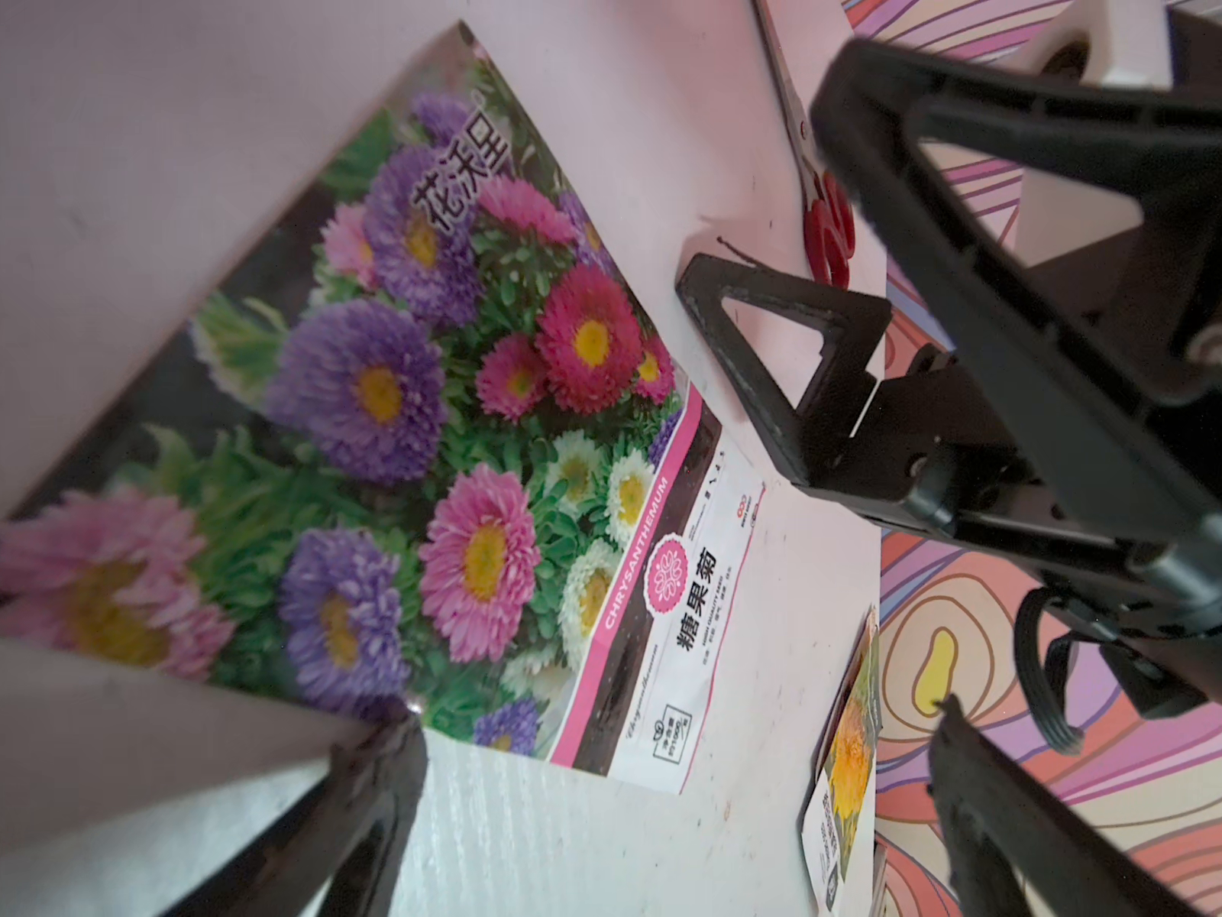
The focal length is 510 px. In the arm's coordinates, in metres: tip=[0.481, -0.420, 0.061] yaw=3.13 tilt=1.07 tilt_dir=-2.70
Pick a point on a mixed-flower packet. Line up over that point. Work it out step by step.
Mixed-flower packet: at (413, 488)
Going straight down, the gripper lands at: (516, 682)
Gap right in the picture ~ -0.023 m
Gap up in the picture ~ 0.045 m
Picture right, in the arm's axes = (cos(yaw), sin(yaw)) = (cos(3.13), sin(3.13)) = (-1.000, 0.012)
Picture up, in the arm's axes = (-sin(yaw), cos(yaw)) = (-0.012, -1.000)
Move = gap right * picture right + gap up * picture up = -0.023 * (-1.000, 0.012) + 0.045 * (-0.012, -1.000) = (0.022, -0.045) m
New position = tip + move = (0.481, -0.420) + (0.022, -0.045) = (0.503, -0.465) m
Length of the move = sqrt(0.022**2 + (-0.045)**2) = 0.050 m
Already lined up (within 0.02 m)? 0.050 >= 0.02, so no
